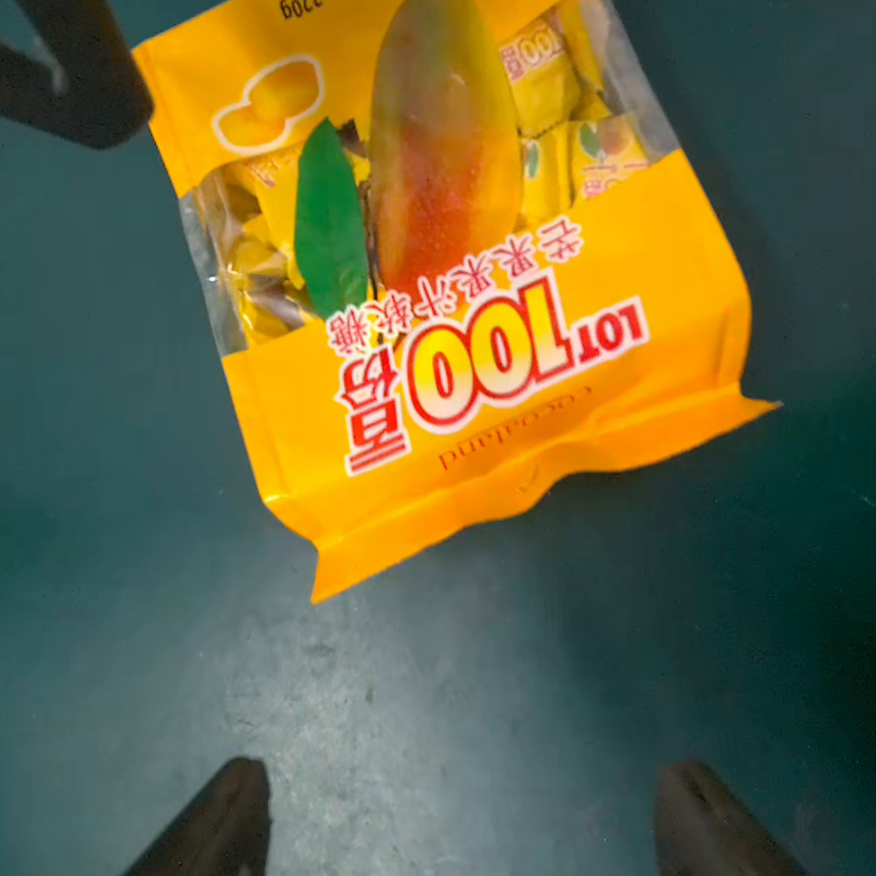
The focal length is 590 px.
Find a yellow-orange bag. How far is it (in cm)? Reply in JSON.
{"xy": [481, 335], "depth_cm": 15.6}
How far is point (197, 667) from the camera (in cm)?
21.0
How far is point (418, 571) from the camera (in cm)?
20.7
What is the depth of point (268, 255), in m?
0.170
